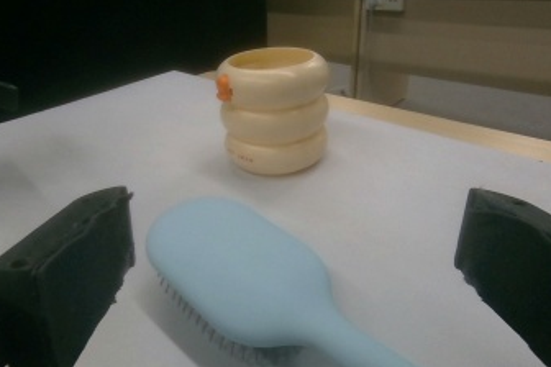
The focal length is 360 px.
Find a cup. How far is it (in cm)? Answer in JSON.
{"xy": [274, 113], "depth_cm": 30.2}
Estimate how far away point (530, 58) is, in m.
1.321
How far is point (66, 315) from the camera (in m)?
0.061
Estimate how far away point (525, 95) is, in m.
1.392
